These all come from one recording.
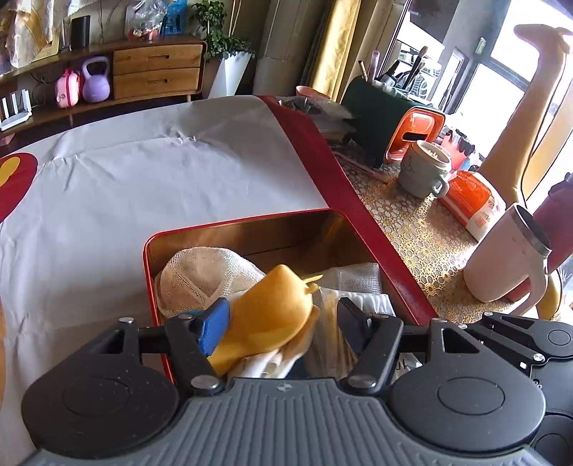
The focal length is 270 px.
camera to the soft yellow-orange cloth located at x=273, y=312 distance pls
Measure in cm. 12.6cm
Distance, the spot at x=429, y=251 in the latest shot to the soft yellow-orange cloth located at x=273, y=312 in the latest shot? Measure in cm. 31.9cm
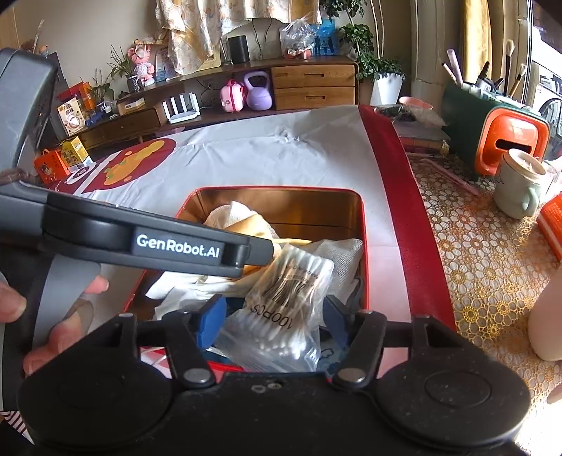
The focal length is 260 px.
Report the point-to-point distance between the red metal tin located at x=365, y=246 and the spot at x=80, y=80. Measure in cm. 279.1cm
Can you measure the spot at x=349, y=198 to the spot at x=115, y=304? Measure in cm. 28.5cm
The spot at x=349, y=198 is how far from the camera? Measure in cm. 25.0cm
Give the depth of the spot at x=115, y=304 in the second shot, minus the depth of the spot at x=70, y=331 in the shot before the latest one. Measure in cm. 8.9cm
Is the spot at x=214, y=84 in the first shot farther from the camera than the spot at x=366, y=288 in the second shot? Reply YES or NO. YES
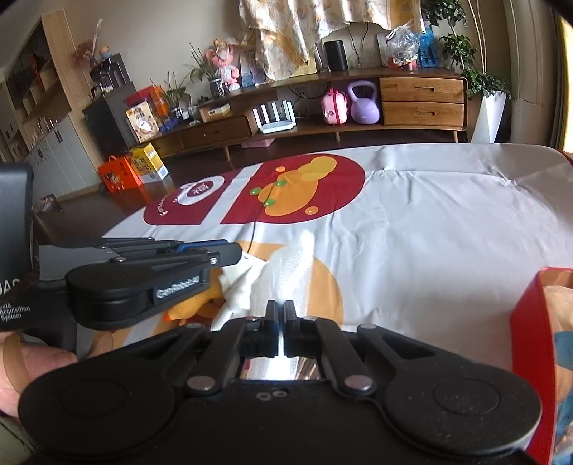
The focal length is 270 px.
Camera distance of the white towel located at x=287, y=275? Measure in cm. 15.0cm
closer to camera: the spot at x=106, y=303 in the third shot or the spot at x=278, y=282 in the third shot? The spot at x=106, y=303 in the third shot
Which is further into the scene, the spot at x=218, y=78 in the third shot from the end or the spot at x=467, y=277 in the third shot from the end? The spot at x=218, y=78 in the third shot from the end
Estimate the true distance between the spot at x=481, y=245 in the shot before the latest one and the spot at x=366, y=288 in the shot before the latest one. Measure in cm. 21.3cm
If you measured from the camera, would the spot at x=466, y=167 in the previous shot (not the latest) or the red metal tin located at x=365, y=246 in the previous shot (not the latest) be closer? The red metal tin located at x=365, y=246 in the previous shot (not the latest)
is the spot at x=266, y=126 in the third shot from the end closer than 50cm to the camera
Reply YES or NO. YES
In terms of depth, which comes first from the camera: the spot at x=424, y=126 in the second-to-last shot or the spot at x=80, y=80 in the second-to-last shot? The spot at x=424, y=126 in the second-to-last shot
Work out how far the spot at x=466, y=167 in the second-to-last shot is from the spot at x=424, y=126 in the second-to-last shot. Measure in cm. 10.8cm
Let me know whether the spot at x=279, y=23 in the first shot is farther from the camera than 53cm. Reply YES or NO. YES
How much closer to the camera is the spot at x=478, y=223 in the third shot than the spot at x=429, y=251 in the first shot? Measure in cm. 7.6cm
